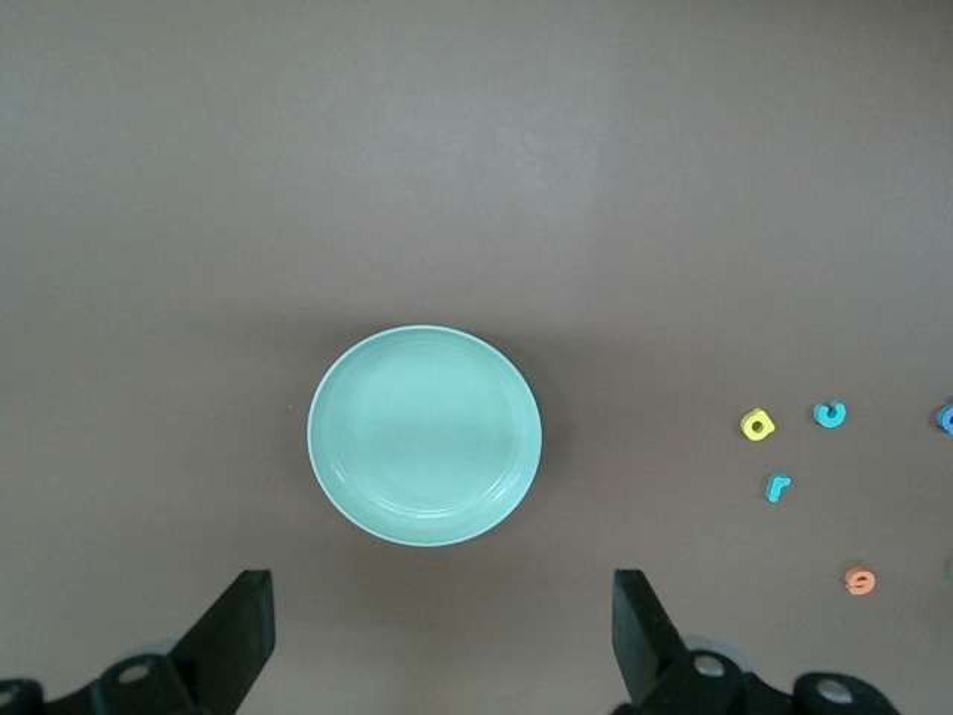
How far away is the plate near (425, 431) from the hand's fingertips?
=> About 35 centimetres.
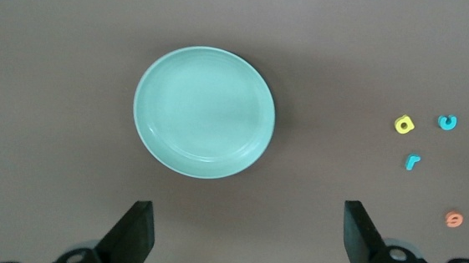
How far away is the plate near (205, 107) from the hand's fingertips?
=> About 32 centimetres.
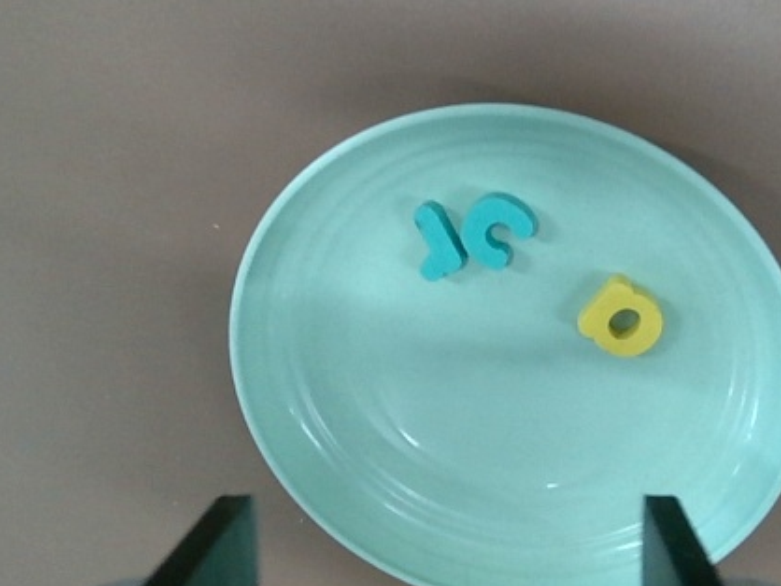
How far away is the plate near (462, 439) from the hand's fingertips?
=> About 12 centimetres.
